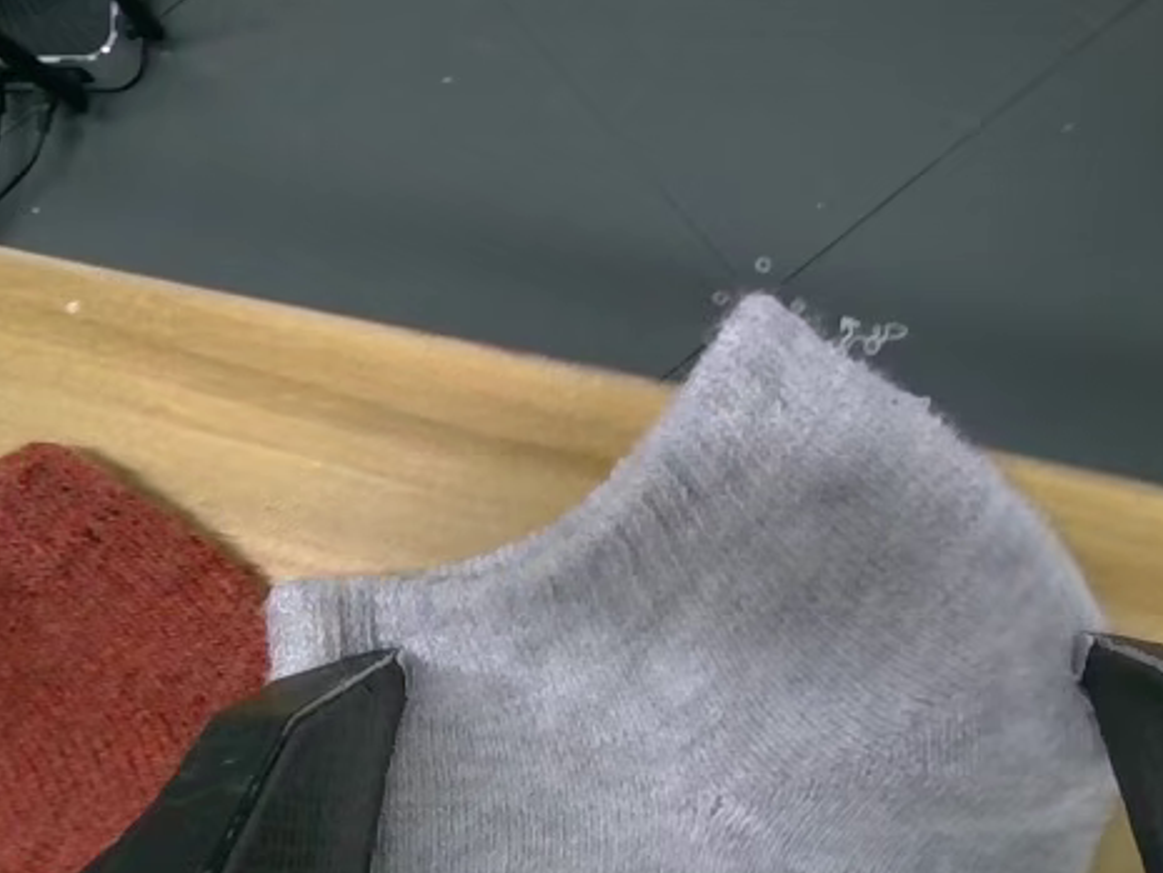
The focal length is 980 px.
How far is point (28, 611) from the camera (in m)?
0.103
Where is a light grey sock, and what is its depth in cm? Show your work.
Position in the image: (751, 776)
Edges: (399, 755), (1091, 725)
Size in pixels = sqrt((1091 - 399)**2 + (755 - 725)**2) = 693 px
Real size ~ 7.1 cm
Distance = focal length * real size / size in pixels = 980 * 7.1 / 693 = 10.0 cm
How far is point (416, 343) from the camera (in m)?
0.108
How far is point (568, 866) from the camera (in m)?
0.099
